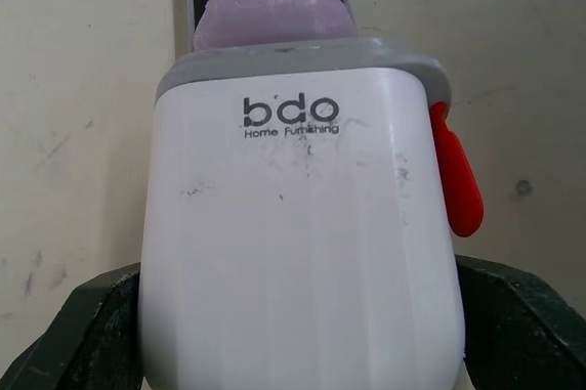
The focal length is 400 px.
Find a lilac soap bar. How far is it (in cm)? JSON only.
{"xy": [245, 13], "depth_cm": 10.6}
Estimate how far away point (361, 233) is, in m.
0.07
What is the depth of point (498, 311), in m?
0.07
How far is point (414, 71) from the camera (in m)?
0.09
